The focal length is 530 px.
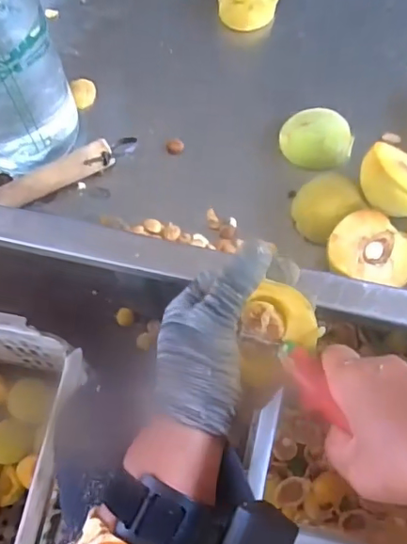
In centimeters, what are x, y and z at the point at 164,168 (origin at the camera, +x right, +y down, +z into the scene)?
(-3.3, -8.8, 46.2)

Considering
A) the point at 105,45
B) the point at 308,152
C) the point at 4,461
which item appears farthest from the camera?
the point at 4,461

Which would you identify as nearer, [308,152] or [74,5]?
[308,152]

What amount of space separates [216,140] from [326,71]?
0.125m

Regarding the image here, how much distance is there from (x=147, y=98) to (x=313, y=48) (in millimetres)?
161

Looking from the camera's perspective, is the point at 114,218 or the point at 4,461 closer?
the point at 114,218

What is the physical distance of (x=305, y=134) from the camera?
0.448 meters

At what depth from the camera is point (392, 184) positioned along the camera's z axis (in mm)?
401

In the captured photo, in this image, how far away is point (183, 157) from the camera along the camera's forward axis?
466 millimetres

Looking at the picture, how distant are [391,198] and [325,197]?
0.159 ft

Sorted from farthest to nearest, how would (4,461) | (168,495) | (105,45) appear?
(4,461) → (105,45) → (168,495)

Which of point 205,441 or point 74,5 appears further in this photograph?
point 74,5

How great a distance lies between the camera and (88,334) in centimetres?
84.4

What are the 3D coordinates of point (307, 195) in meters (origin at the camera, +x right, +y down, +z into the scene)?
(0.083, -0.060, 0.435)

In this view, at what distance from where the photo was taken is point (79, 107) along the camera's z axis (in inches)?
18.85

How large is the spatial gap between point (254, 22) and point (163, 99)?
0.362 ft

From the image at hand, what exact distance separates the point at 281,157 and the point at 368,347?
336 millimetres

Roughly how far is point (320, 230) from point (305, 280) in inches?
2.84

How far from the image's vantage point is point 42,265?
83.1 cm

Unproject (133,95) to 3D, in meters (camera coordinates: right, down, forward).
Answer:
(-0.063, -0.156, 0.488)

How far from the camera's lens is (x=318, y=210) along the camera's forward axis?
0.425m

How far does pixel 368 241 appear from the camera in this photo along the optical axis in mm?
401

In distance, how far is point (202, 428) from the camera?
286 millimetres
